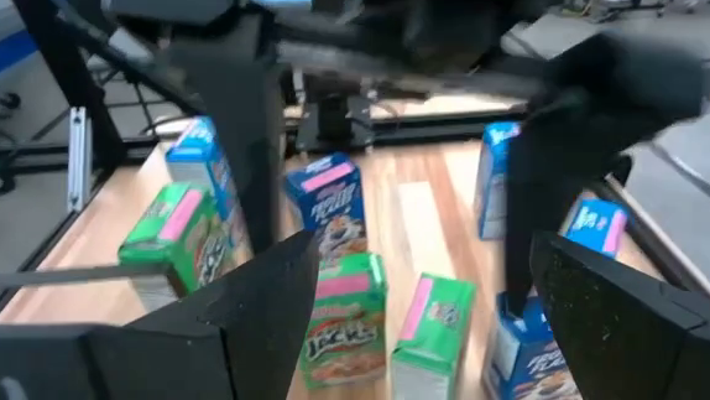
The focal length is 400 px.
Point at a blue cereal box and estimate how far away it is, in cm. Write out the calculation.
Position in the image: (325, 185)
Edge pixels: (294, 218), (362, 199)
Size in pixels = sqrt((362 - 294)**2 + (218 - 199)**2) = 71 px
Actual size ~ 7.7 cm
Distance = focal length * actual size / size in pixels = 400 * 7.7 / 71 = 43.4 cm
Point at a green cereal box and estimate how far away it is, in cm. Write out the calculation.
Position in the image: (432, 338)
Edge pixels: (400, 334), (465, 346)
Size in pixels = sqrt((465 - 400)**2 + (346 - 334)**2) = 66 px
Actual size ~ 4.3 cm
Distance = focal length * actual size / size in pixels = 400 * 4.3 / 66 = 26.1 cm
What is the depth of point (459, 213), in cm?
53.6
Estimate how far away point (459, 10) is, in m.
0.116
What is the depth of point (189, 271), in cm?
28.6
